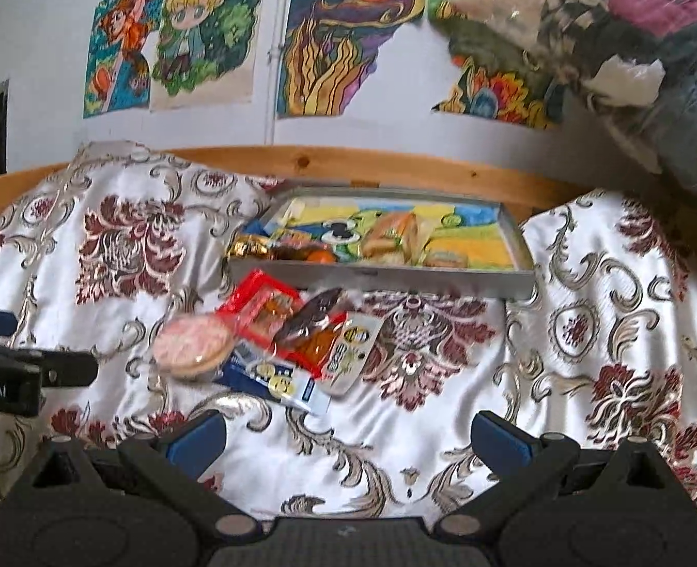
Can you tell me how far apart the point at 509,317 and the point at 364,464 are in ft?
0.690

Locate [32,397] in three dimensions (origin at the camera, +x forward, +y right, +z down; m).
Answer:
(0.104, -0.121, 0.039)

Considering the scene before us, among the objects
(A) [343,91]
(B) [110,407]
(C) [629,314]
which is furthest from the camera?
(A) [343,91]

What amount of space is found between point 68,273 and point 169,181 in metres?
0.205

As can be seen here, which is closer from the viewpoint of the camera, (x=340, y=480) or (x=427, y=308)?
(x=340, y=480)

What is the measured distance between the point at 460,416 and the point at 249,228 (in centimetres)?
35.7

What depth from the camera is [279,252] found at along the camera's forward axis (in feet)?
1.461

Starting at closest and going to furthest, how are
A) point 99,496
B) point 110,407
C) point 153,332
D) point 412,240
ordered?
point 99,496, point 110,407, point 153,332, point 412,240

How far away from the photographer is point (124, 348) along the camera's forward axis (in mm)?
328

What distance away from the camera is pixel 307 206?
2.088 feet

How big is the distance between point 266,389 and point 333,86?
0.568 meters

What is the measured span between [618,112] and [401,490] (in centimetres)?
50.9

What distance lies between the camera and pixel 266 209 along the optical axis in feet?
1.901

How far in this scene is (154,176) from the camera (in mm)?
494

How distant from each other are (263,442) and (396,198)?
0.459 metres

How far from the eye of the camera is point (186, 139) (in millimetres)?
727

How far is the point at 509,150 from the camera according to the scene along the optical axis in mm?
620

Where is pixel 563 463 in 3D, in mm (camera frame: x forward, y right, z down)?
(68, 48, 39)

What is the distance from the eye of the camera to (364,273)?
408 millimetres

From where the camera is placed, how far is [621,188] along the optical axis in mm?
580

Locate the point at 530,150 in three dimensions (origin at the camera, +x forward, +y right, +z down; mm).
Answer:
(610, 326, -248)

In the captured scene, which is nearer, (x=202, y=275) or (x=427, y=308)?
(x=427, y=308)

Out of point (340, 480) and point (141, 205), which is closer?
point (340, 480)
